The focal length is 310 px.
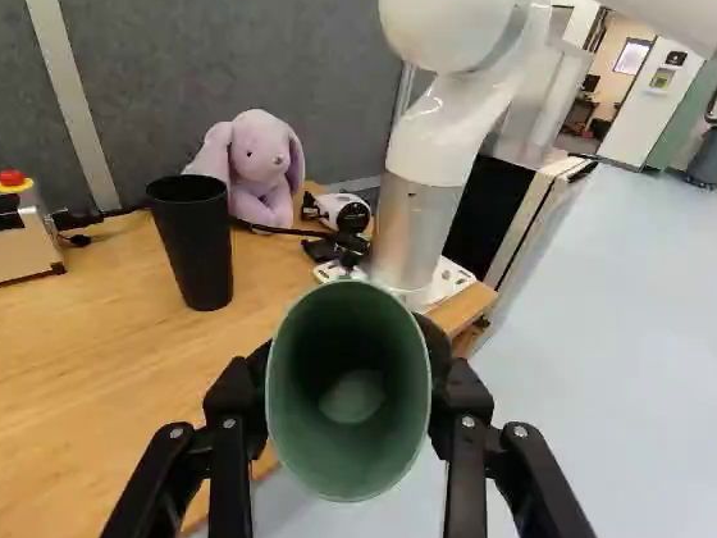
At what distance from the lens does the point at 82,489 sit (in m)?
0.240

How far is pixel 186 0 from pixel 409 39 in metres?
0.508

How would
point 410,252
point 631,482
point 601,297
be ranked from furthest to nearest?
point 601,297 → point 631,482 → point 410,252

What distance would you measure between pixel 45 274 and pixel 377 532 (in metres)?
0.942

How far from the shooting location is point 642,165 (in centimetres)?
523.5

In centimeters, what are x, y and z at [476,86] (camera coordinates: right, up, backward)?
(14.2, 22.0, -38.7)

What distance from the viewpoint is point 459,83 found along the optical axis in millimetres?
396

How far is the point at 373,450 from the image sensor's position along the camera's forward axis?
141 mm

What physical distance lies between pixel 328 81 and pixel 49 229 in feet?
2.302

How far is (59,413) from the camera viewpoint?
0.288 m

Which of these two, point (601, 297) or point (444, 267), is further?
point (601, 297)

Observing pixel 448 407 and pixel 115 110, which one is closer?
pixel 448 407

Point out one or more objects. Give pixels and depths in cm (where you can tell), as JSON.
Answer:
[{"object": "purple plush", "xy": [259, 167], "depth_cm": 54.6}, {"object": "black cup", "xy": [196, 242], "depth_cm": 36.3}, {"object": "green cup", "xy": [350, 409]}, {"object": "table", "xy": [69, 366], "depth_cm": 33.0}]

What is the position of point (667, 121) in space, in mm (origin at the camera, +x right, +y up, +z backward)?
(4735, 2263, -4831)

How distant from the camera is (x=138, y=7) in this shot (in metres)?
0.530

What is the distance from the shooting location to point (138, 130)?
614 millimetres

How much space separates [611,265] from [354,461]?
2921 mm

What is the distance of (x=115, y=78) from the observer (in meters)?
0.554
